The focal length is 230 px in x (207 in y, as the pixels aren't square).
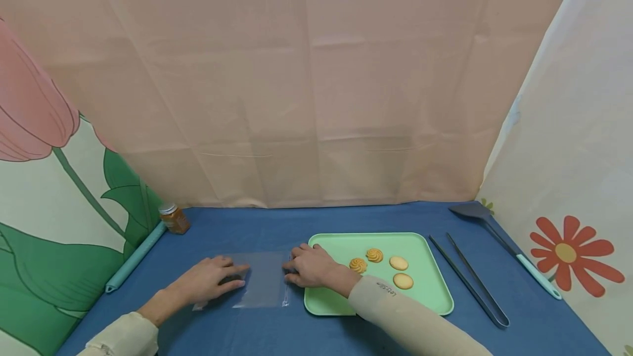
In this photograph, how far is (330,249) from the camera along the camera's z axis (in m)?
0.59

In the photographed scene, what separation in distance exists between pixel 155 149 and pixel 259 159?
10.69 inches

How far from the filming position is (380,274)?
1.798 feet

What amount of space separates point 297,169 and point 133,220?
479 mm

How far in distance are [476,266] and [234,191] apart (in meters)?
0.68

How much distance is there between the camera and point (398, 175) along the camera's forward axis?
67.1cm

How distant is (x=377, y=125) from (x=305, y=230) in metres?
0.38

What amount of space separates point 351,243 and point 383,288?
0.767ft

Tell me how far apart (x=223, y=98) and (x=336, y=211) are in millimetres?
476

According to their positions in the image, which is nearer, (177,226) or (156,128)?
(156,128)

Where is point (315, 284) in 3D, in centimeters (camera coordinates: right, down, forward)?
(-1.0, 23.3, 46.3)

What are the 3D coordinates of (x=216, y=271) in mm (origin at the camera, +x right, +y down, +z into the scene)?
(-219, 218, 493)

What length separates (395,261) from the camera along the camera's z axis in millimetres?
577

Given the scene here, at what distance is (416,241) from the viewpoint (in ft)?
2.04

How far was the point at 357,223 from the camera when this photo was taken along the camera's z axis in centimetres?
69.5

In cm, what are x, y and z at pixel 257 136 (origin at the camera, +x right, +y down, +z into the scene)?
(-15.6, -11.3, 58.0)

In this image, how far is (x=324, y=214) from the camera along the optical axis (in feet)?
2.43

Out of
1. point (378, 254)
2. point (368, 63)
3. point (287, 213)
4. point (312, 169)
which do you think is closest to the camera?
point (368, 63)

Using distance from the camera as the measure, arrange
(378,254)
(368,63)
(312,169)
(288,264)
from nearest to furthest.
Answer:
(368,63) → (288,264) → (378,254) → (312,169)

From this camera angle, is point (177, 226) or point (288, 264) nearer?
point (288, 264)

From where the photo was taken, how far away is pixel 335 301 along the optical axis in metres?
0.49

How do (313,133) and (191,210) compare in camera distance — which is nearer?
(313,133)

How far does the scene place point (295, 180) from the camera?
67.5 cm
